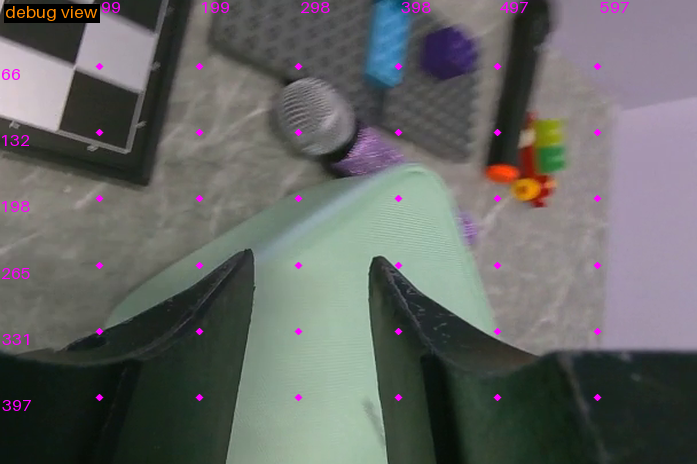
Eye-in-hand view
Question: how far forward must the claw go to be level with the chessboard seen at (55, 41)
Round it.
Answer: 13 centimeters.

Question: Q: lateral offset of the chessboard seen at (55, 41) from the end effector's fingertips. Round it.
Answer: Left 14 centimeters.

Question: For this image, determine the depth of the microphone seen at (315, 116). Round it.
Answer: 31 centimeters.

